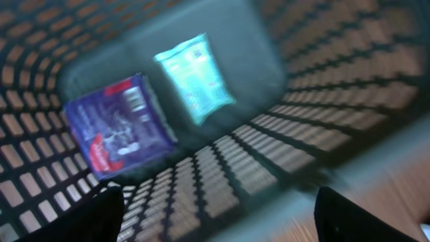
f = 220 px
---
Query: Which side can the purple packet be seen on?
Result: left
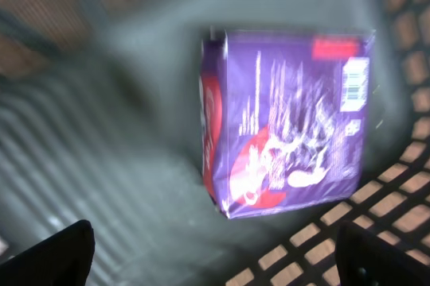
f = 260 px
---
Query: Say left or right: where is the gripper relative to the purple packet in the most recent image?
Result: left
